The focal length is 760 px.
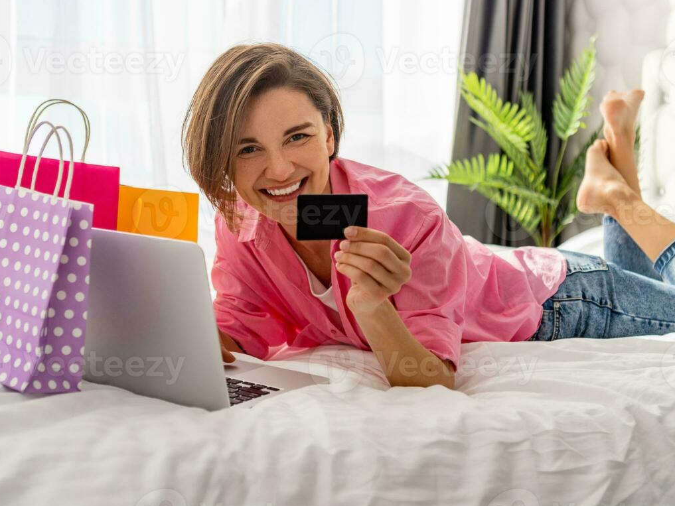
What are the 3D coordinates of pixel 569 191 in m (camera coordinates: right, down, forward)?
(1.03, -0.27, 3.30)

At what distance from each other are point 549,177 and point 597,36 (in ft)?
2.13

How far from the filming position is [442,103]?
11.0 ft

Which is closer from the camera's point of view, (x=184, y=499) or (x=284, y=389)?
(x=184, y=499)

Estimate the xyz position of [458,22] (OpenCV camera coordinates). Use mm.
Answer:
(541, -1031, 3334)

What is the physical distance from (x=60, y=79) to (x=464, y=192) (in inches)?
67.6

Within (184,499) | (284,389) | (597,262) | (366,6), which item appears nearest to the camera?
(184,499)

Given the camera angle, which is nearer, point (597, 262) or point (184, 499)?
point (184, 499)

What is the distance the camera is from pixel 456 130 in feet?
10.9

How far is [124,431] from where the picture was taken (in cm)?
87

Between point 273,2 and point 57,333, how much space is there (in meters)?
2.26

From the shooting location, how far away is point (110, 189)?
1452 millimetres

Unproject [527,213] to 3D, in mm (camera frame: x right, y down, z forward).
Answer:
(795, -167, 3121)

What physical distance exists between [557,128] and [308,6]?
113 centimetres

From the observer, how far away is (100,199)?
4.73 feet

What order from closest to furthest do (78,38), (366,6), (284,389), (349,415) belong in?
1. (349,415)
2. (284,389)
3. (78,38)
4. (366,6)

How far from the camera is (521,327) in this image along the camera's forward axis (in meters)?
1.51

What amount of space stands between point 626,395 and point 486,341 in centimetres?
43

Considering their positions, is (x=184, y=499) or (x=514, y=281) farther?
(x=514, y=281)

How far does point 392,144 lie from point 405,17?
543mm

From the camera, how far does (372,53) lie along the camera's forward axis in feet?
10.4

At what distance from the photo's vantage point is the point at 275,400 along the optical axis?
40.6 inches

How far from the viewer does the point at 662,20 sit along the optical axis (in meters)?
2.76
